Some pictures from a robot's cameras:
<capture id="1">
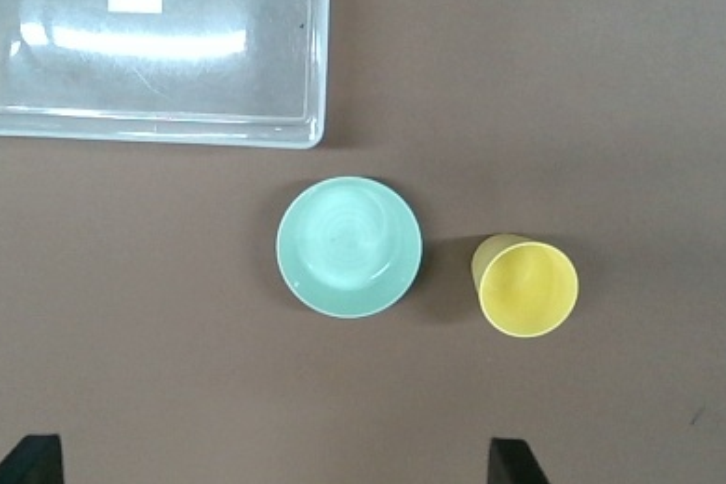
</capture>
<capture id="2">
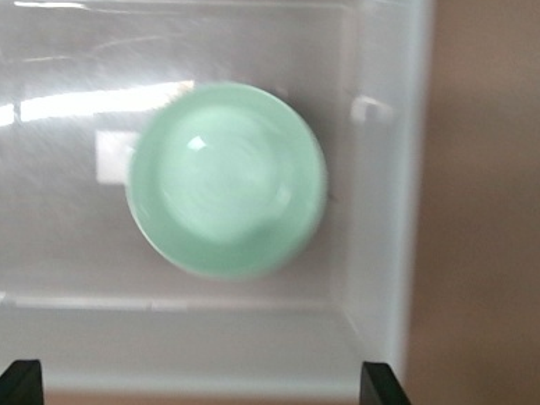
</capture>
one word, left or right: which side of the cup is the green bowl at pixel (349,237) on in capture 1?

left

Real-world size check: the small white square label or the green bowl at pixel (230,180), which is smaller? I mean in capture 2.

small white square label

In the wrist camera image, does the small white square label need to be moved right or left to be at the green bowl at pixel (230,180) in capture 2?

right

